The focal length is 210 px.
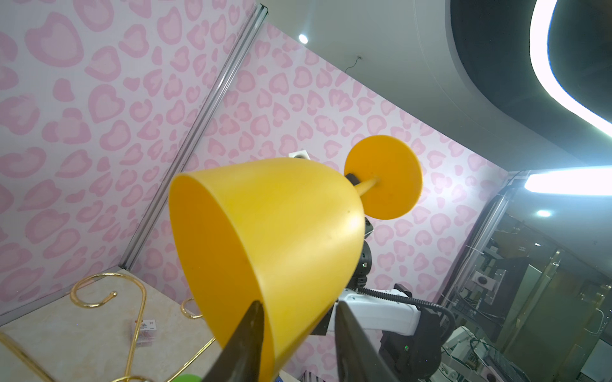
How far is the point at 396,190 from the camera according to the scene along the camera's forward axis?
19.2 centimetres

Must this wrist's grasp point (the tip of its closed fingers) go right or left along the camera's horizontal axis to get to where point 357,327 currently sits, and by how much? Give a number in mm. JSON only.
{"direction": "right", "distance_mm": 22}

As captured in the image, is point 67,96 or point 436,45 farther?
point 436,45

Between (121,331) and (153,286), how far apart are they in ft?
0.825

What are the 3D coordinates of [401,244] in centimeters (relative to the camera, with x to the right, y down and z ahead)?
(37.4, 18.0, 77.3)

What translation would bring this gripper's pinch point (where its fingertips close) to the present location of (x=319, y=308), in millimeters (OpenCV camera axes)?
(10, -2, 0)

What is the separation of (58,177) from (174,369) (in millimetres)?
478

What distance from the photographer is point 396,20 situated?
1.733 m

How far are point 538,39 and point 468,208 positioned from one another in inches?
56.12

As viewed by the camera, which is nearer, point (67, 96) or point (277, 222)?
point (277, 222)

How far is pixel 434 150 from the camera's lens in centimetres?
77.1

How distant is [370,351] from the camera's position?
6.5 centimetres

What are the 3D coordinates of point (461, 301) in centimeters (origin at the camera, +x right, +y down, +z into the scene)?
(53.8, 34.0, 70.2)

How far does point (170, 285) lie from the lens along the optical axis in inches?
30.32

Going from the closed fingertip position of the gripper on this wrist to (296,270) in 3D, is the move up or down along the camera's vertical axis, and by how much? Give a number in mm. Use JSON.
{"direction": "up", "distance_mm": 22}

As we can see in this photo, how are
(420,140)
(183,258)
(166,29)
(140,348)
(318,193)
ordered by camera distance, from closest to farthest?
(318,193) → (183,258) → (166,29) → (140,348) → (420,140)

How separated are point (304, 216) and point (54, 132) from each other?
532 millimetres

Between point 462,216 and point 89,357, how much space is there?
43.35 inches

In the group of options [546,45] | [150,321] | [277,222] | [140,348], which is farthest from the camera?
[546,45]

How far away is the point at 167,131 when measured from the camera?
25.05 inches

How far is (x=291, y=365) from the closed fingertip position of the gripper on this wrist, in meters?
0.850

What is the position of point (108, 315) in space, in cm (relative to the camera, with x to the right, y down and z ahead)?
(-48.6, 29.9, 54.9)

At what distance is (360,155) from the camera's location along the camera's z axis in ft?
0.672

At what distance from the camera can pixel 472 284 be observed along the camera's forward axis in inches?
28.51

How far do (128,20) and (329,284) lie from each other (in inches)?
22.38

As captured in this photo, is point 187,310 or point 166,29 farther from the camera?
point 187,310

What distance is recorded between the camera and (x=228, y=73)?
28.74 inches
